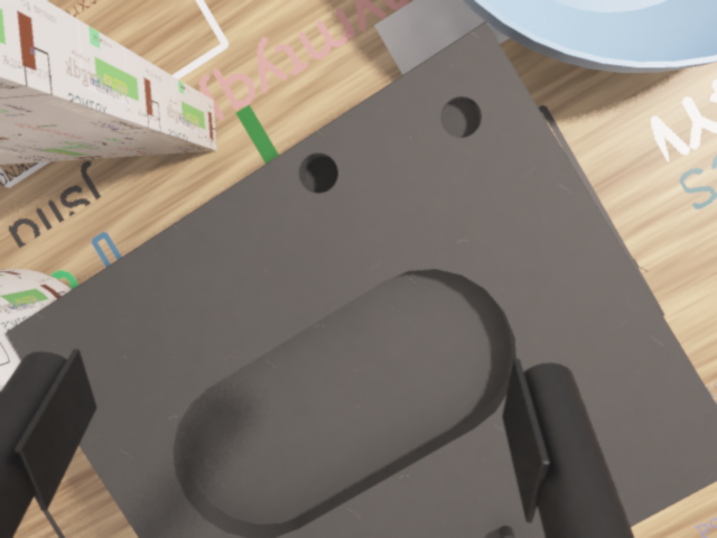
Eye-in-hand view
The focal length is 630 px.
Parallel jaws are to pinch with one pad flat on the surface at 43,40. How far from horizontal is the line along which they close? around 0 degrees
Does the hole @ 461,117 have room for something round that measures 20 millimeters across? no
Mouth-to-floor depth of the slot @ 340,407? around 10 millimeters
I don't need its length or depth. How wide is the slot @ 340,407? around 53 millimeters
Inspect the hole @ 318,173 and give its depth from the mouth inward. around 12 millimeters
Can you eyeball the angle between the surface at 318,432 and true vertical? around 90 degrees
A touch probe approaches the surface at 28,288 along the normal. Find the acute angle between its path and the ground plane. around 0 degrees
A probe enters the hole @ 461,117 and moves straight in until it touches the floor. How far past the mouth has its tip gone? around 6 millimeters
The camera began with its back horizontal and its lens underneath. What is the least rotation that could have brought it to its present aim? around 6 degrees
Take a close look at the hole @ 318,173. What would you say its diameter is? around 12 millimeters
